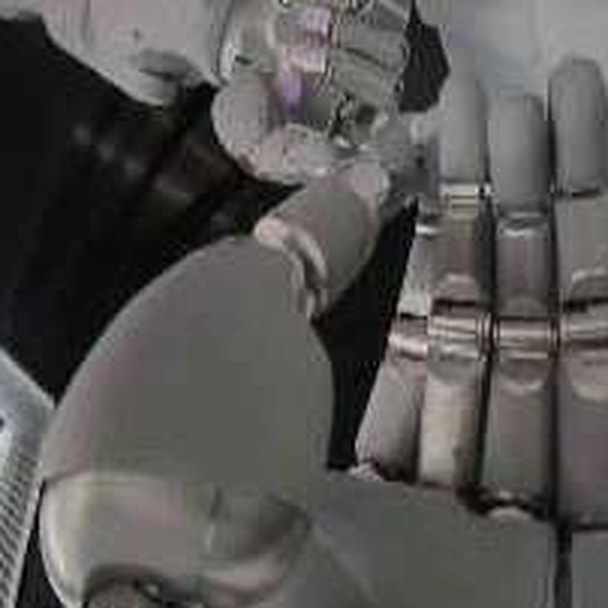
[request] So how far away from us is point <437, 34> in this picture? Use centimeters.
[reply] 36.3
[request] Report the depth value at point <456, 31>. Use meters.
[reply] 0.303
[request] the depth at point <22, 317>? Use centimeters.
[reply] 156.9
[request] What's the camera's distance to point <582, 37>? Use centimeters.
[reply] 17.1
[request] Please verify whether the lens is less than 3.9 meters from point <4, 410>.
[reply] Yep
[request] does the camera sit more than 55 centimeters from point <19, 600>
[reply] Yep
